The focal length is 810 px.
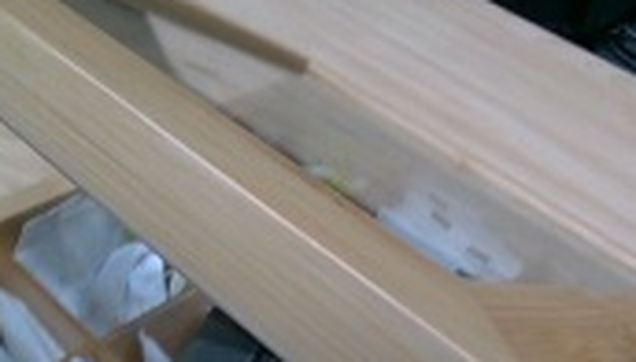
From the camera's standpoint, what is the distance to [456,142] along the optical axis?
0.471 m

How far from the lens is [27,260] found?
0.951 ft

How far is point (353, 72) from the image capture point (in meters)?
0.524

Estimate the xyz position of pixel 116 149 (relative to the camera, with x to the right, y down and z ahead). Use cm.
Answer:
(-2.1, -0.3, 9.2)

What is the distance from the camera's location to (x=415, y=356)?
7.1 cm

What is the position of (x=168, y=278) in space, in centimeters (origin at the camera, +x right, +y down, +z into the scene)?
(-4.9, 3.4, 27.8)

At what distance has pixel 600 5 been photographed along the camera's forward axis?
76.91 inches

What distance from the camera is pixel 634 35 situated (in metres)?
2.171

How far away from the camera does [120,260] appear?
0.283 metres

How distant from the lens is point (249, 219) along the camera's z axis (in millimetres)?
81

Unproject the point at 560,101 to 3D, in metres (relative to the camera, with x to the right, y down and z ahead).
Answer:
(0.157, -0.051, 0.514)

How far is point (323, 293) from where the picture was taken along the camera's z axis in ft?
0.251
